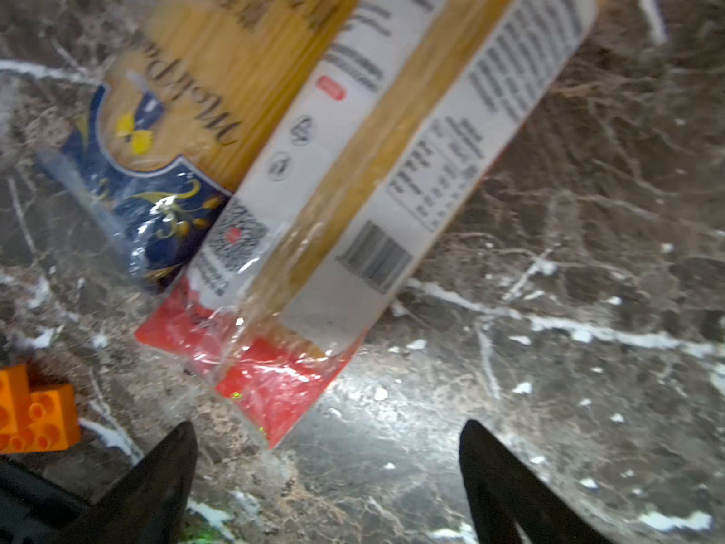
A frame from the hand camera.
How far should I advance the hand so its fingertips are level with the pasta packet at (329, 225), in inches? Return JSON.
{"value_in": 1.8}
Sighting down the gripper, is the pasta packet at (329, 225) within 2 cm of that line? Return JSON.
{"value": false}
